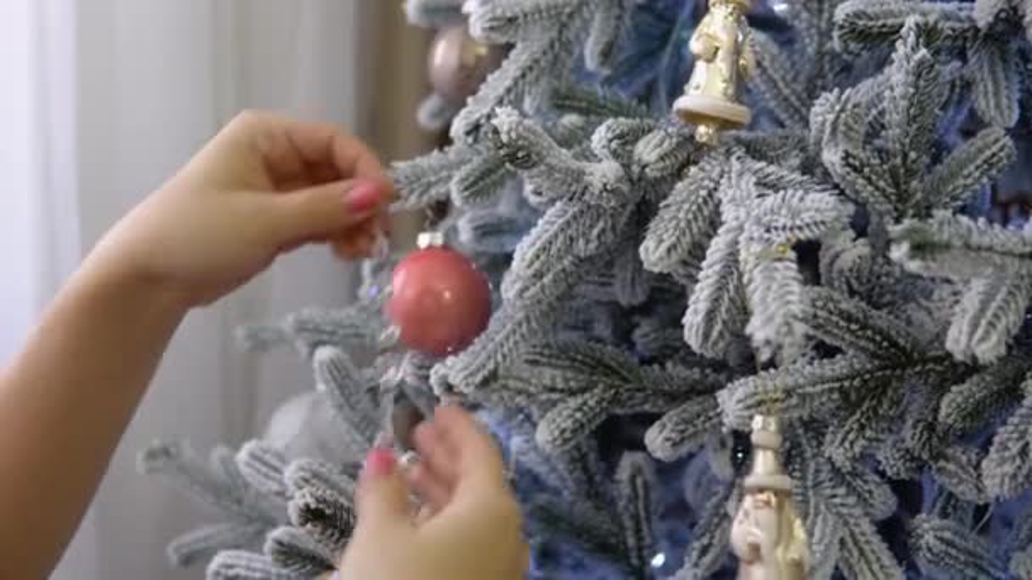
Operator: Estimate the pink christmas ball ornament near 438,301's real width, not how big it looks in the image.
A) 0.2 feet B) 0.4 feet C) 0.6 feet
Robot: A
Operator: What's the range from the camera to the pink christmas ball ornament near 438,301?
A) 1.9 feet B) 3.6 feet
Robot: B
